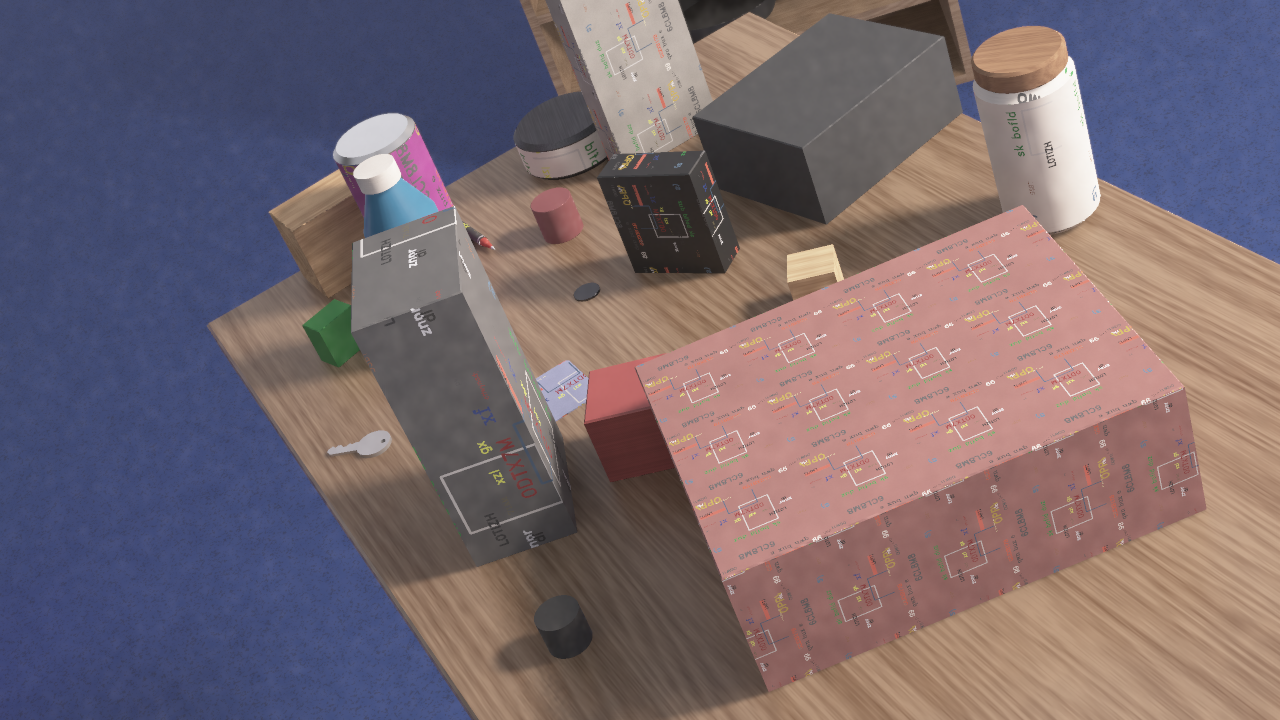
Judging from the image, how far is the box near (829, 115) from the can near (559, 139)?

26 centimetres

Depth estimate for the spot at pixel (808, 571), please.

86 centimetres

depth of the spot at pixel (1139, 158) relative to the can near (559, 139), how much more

130 centimetres

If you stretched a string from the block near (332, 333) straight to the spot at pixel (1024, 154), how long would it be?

52 centimetres

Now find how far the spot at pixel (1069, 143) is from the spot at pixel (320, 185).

60 centimetres

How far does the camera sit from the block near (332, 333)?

127 centimetres

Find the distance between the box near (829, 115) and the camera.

120 centimetres

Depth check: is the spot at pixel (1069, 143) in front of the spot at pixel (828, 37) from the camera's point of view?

Yep

